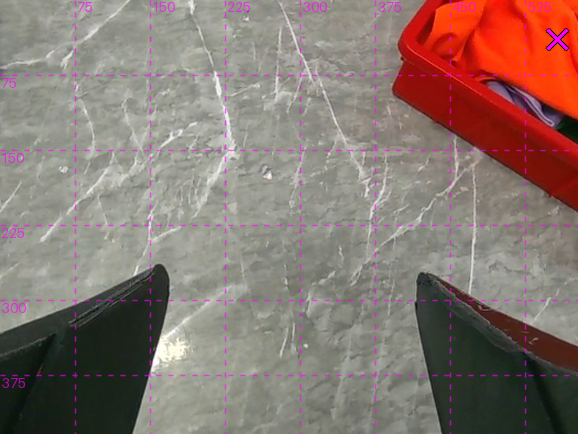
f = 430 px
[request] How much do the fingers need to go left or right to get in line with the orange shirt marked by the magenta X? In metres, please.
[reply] Right by 0.244 metres.
